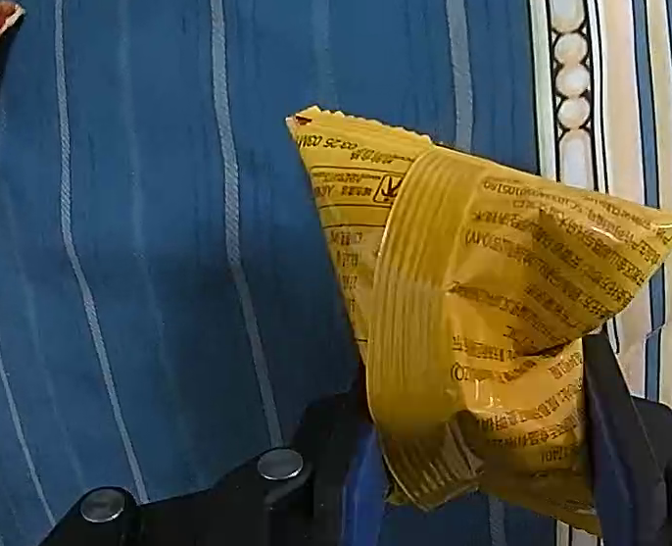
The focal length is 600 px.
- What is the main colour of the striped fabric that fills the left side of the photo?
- The fabric is mainly blue.
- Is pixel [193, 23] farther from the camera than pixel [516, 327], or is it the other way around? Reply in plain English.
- Pixel [193, 23] is the farther one.
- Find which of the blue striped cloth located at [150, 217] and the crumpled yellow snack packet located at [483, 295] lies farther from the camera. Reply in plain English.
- The blue striped cloth is deeper.
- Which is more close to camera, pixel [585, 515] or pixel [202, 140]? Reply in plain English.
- pixel [585, 515]
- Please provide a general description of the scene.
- A crumpled packet with printed text is situated between the dark jaws of a gripper. Beneath it lies a striped fabric with a patterned, pale band along the right side. A small part of another object is visible in the upper left corner.
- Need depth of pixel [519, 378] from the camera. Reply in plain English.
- Around 95 mm.
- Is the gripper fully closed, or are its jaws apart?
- The jaws of the gripper are apart, with an item between them.
